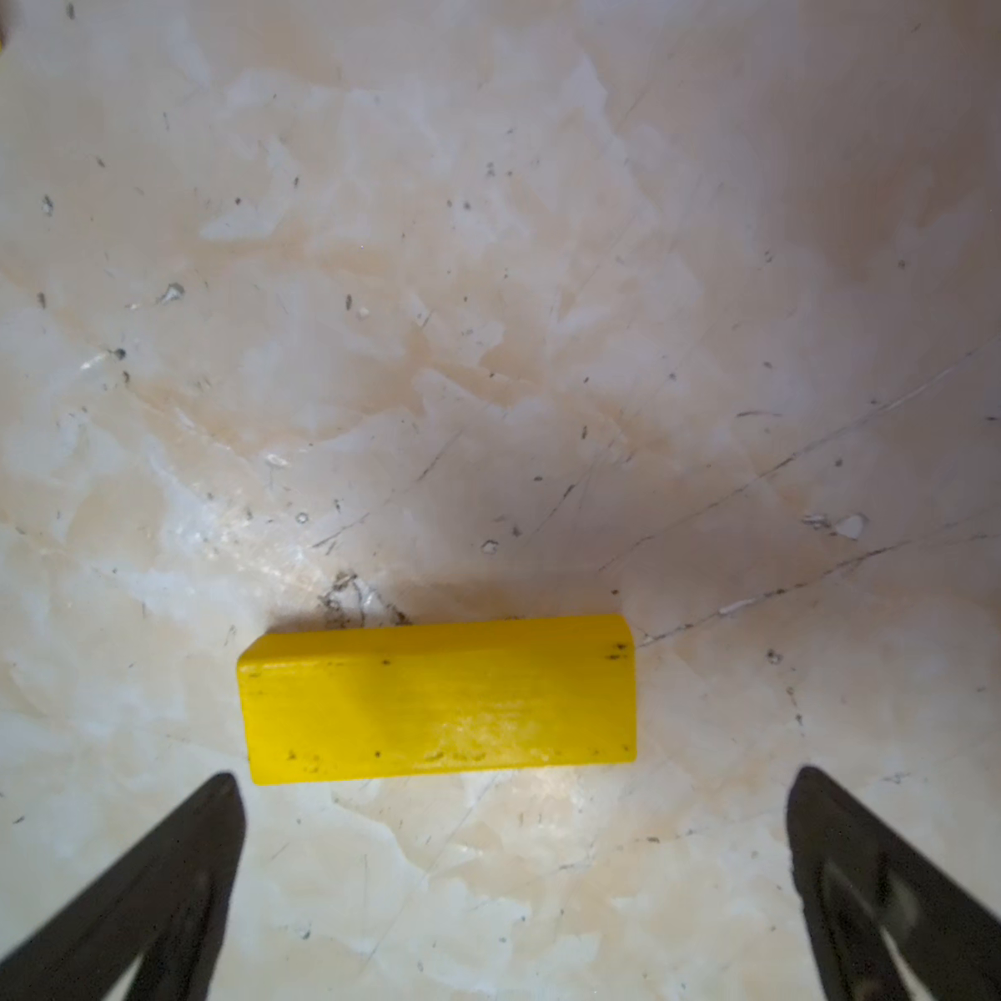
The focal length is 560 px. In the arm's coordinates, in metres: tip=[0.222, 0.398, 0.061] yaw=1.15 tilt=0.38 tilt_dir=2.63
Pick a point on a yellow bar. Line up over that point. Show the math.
Yellow bar: pixel (412, 700)
Going straight down, the gripper lands at: (505, 716)
Error right in the image: about -0.021 m
Error up in the image: about 0.004 m
Image right, in the arm's axes = (cos(yaw), sin(yaw)) = (cos(1.15), sin(1.15)) = (0.408, 0.913)
Image up, in the arm's axes = (-sin(yaw), cos(yaw)) = (-0.913, 0.408)
Move = error right * image right + error up * image up = -0.021 * (0.408, 0.913) + 0.004 * (-0.913, 0.408) = (-0.012, -0.018) m
Goal = tip + move = (0.222, 0.398) + (-0.012, -0.018) = (0.210, 0.380) m
Length of the move = sqrt((-0.012)^2 + (-0.018)^2) = 0.022 m
Lined up to begin with (within 0.02 m)? 0.022 >= 0.02, so no
